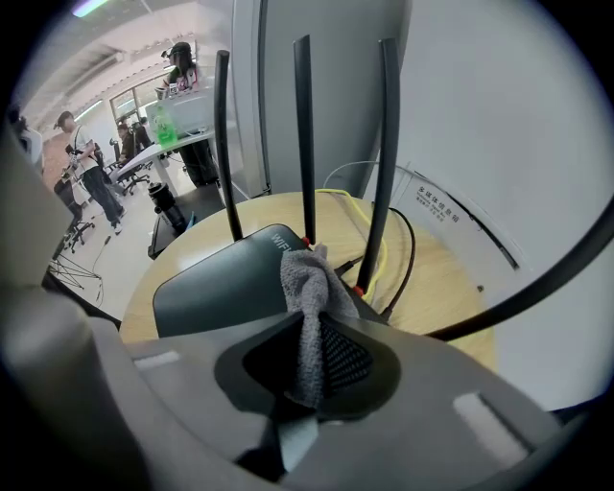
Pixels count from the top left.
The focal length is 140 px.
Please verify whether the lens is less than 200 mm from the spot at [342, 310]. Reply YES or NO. YES
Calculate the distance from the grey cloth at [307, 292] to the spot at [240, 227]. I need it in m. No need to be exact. 0.11 m
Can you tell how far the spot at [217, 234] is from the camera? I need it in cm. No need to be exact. 21 cm
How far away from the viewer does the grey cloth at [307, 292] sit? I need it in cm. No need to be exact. 10 cm
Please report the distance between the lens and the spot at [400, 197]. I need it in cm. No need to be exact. 30 cm
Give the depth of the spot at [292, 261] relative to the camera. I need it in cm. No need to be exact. 12 cm
